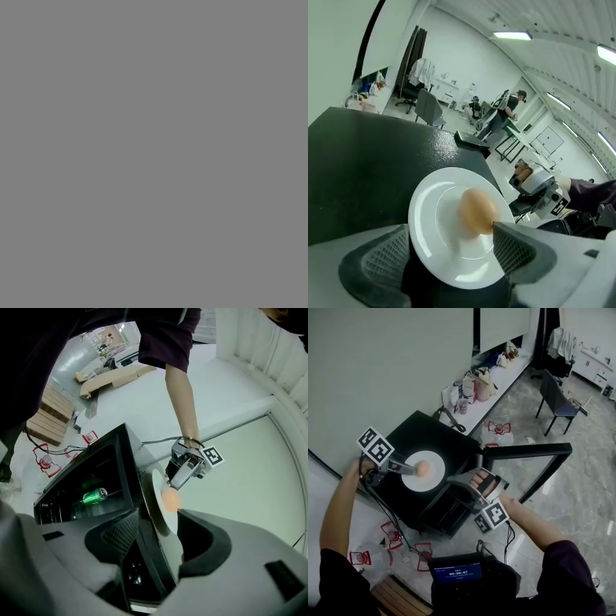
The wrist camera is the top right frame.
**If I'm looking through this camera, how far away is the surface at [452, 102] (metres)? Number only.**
3.91

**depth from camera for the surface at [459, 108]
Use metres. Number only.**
4.17

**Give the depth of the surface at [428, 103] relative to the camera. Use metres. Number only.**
1.39

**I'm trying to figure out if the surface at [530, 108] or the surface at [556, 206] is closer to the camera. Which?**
surface at [556, 206]

